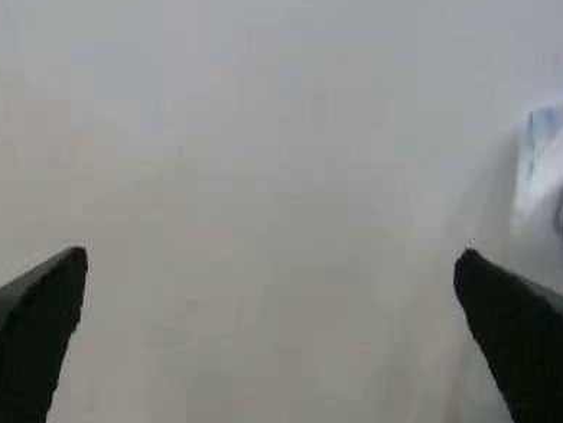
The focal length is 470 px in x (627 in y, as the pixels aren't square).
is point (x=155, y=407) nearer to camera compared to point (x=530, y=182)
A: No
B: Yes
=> A
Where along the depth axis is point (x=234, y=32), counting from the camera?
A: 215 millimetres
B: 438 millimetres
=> B
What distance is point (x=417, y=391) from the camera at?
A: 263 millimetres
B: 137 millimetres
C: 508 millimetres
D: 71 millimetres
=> C
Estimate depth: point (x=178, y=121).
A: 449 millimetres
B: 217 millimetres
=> A
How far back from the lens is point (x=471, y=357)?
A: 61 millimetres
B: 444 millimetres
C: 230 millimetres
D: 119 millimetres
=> B
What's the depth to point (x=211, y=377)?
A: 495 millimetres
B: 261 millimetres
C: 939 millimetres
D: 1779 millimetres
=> A
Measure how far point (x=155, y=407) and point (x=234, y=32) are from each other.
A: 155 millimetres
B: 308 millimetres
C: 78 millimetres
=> B
